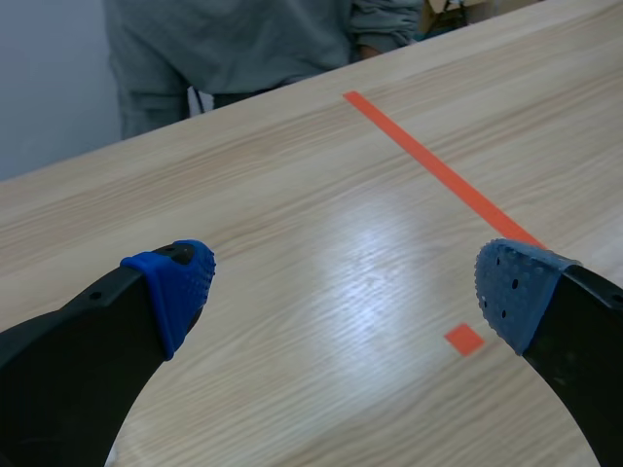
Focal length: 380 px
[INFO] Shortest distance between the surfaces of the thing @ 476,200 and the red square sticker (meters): 0.092
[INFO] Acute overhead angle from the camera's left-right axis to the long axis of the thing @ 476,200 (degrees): 60
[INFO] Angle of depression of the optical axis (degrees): 51
